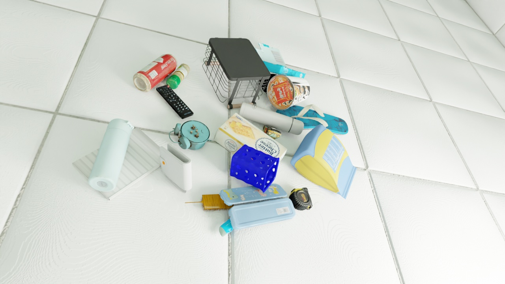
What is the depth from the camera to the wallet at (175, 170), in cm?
96.0
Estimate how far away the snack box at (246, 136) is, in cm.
112.7
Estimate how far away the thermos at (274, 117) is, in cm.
122.9
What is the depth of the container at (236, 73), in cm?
127.4
